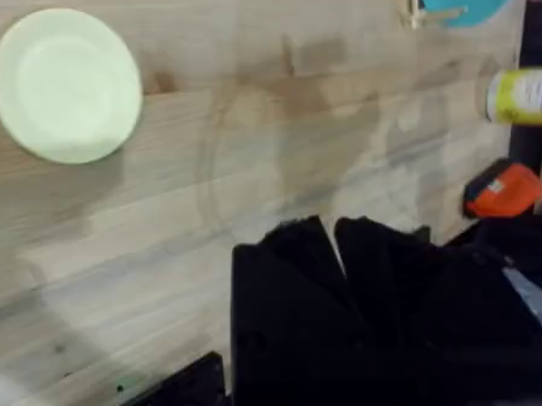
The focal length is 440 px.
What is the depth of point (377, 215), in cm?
68.4
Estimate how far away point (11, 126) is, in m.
0.316
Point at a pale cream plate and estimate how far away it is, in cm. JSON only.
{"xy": [65, 82], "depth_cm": 33.5}
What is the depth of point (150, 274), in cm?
42.2
